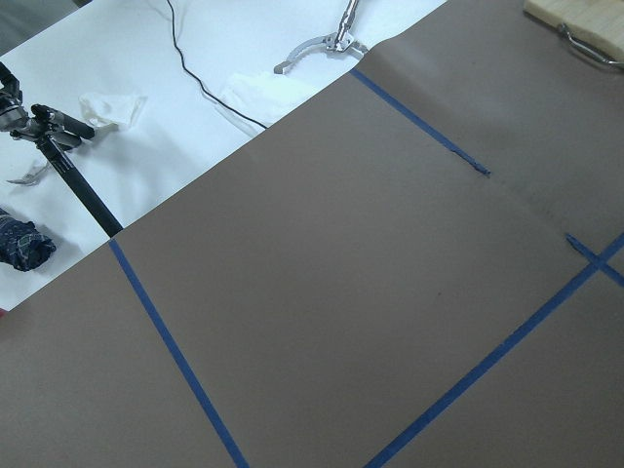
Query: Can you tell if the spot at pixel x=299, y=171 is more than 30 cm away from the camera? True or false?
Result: True.
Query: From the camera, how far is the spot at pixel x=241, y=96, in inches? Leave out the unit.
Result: 29.8
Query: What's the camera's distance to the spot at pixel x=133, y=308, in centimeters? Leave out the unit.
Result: 52.9
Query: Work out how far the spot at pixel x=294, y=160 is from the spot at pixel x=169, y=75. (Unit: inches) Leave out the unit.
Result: 14.7
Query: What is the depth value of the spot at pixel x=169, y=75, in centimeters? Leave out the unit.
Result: 80.9
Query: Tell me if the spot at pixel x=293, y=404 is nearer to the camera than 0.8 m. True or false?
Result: True.
